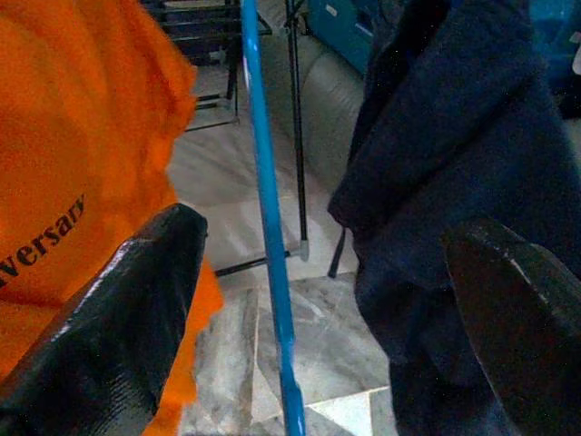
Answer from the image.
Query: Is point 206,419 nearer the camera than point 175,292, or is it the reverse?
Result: point 175,292
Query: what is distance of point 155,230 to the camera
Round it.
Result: 8 centimetres
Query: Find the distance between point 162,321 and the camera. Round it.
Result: 7 centimetres
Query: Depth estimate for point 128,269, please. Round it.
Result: 7 centimetres
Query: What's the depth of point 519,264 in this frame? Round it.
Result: 7 centimetres
